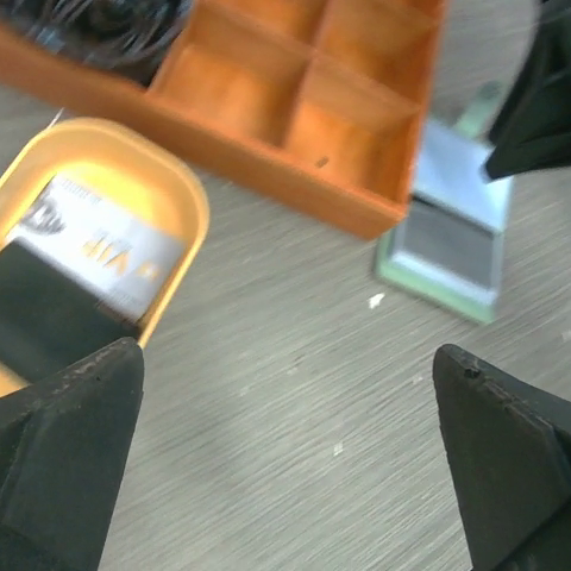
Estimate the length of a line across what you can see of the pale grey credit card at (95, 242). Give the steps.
Physical span ≈ 5.1 cm
Edges: (73, 278), (119, 206)
Span in the image = sqrt((119 - 73)^2 + (278 - 206)^2) = 85 px
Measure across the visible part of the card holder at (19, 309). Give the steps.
Physical span ≈ 5.6 cm
Edges: (6, 367), (68, 277)
Span in the image = sqrt((68 - 6)^2 + (367 - 277)^2) = 109 px
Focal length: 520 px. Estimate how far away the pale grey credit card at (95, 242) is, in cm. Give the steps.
Distance = focal length * physical span / span in the image = 520 * 5.1 / 85 = 31.2 cm
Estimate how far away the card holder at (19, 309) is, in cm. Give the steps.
Distance = focal length * physical span / span in the image = 520 * 5.6 / 109 = 26.7 cm
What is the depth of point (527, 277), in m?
0.429
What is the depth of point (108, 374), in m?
0.121
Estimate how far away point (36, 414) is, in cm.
8.9
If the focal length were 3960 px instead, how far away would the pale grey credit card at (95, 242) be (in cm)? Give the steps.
Distance = focal length * physical span / span in the image = 3960 * 5.1 / 85 = 237.6 cm
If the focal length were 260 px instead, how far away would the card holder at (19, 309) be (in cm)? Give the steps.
Distance = focal length * physical span / span in the image = 260 * 5.6 / 109 = 13.4 cm
